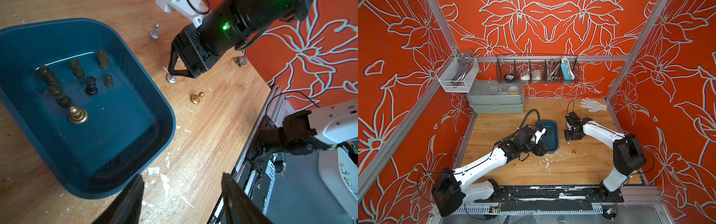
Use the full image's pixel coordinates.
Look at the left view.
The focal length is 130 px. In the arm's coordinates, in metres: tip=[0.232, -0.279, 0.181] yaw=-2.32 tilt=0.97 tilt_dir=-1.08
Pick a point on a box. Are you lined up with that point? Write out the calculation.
Box: pixel (160, 126)
Spot straight below the gripper: (142, 173)
Offset right in the image ≈ 0.025 m
Offset up in the image ≈ 0.083 m
Image right, in the arm's axes = (cos(yaw), sin(yaw)) = (cos(-2.32), sin(-2.32)) = (-0.681, -0.732)
Image up, in the arm's axes = (-sin(yaw), cos(yaw)) = (0.732, -0.681)
Move = offset right × image right + offset up × image up = 0.025 × (-0.681, -0.732) + 0.083 × (0.732, -0.681) = (0.044, -0.075) m
New position = tip + move = (0.232, -0.279) + (0.044, -0.075) = (0.276, -0.354) m
Length of the move = √(0.044² + (-0.075)²) = 0.087 m
Lined up (within 0.02 m)? 0.087 ≥ 0.02, so no
